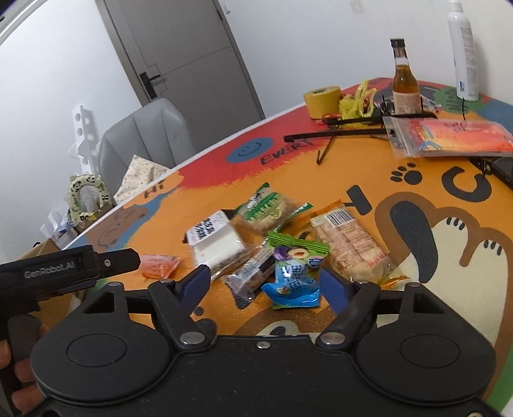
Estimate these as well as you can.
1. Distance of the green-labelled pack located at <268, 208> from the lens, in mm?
Estimated at 251 millimeters.
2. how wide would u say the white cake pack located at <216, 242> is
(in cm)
5.1 centimeters wide.
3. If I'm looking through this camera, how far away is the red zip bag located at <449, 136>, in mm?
I'd say 236 millimeters.
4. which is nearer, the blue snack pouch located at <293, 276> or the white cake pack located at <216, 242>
Going with the blue snack pouch.
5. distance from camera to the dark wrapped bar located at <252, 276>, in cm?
About 19.2 centimeters.
